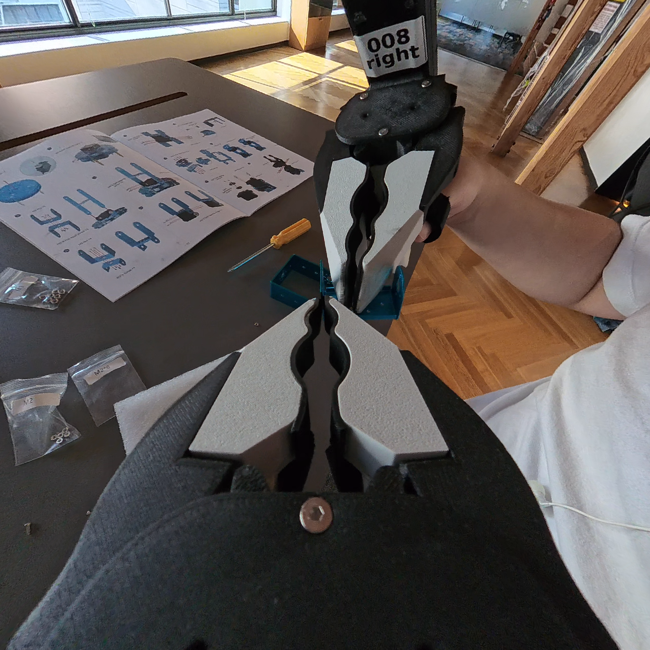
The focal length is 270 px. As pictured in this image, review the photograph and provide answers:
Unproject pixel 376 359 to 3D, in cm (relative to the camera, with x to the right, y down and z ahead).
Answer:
(1.7, 1.2, 9.2)

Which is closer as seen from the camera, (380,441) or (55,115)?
(380,441)

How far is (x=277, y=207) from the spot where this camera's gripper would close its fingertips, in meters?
0.320

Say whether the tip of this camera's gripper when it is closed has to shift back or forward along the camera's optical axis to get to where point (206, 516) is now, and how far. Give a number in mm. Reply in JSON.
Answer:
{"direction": "back", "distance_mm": 103}

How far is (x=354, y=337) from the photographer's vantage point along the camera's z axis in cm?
10.3

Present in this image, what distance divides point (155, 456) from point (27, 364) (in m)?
0.270

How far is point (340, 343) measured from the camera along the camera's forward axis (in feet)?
0.333

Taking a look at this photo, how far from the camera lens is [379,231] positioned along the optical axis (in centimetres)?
15.0

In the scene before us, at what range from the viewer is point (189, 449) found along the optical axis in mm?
65

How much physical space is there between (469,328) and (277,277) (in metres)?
1.843

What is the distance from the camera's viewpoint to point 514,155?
12.804ft

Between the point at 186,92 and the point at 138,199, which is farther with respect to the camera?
the point at 186,92

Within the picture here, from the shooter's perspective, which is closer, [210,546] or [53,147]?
[210,546]

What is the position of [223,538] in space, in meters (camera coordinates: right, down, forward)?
(-0.018, 0.037, 0.047)

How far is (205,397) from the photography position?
0.079 m

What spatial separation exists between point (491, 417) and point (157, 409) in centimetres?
31.9

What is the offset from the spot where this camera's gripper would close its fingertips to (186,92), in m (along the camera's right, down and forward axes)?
(-0.297, -0.486, 0.434)

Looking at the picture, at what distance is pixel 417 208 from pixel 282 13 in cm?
694.9

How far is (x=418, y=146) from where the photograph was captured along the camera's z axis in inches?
6.37

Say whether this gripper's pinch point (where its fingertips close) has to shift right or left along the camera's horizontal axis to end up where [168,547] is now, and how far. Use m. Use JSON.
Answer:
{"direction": "left", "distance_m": 0.026}

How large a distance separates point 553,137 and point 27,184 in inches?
105.69

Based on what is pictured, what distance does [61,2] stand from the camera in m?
2.501

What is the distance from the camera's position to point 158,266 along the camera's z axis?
0.312 metres

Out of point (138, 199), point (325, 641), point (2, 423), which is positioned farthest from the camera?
point (138, 199)

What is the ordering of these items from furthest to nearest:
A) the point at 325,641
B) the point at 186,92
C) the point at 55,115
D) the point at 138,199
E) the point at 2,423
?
the point at 186,92, the point at 55,115, the point at 138,199, the point at 2,423, the point at 325,641

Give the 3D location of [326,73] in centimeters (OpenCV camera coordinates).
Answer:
(1.9, -402.0, 436.7)

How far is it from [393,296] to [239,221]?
305mm
